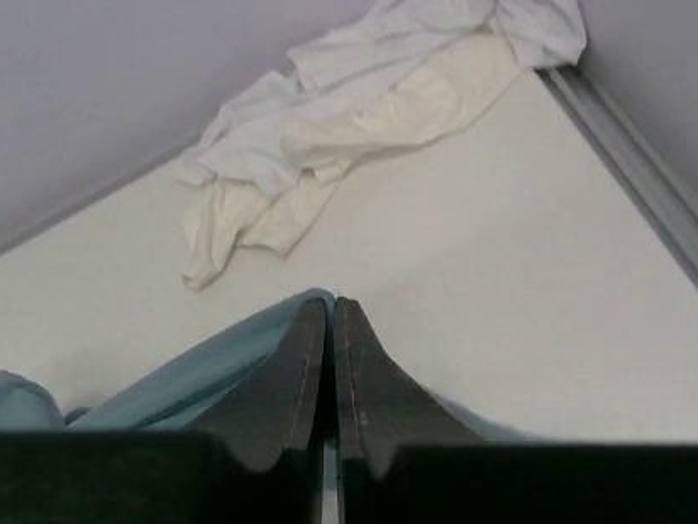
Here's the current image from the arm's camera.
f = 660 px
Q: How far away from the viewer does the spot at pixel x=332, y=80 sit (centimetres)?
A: 76.2 cm.
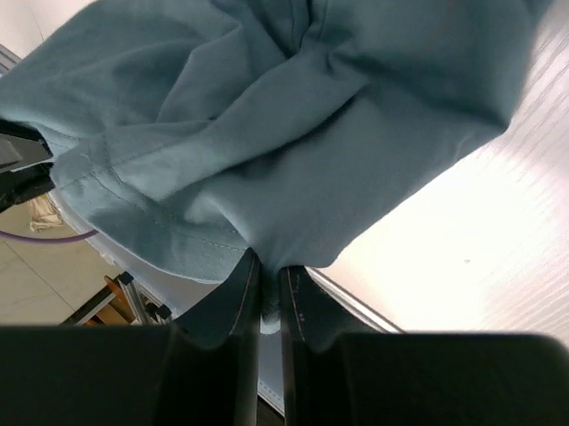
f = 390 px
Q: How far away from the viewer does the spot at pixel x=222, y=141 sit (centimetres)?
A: 14.6 cm.
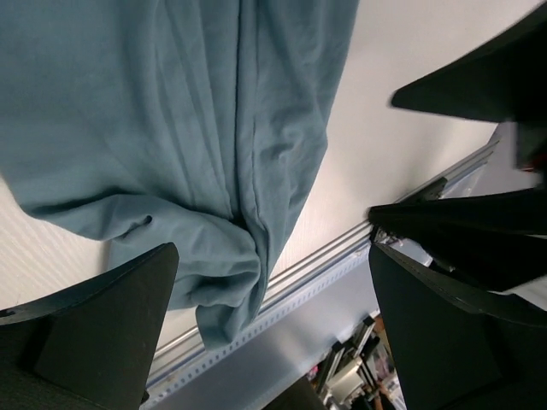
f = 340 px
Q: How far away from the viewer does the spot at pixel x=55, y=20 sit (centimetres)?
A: 15.6 cm.
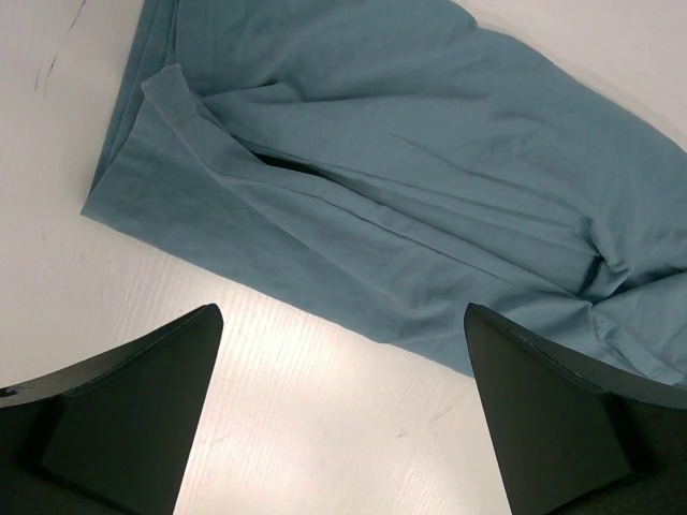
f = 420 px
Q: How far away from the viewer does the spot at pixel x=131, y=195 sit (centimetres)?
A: 26.2 cm.
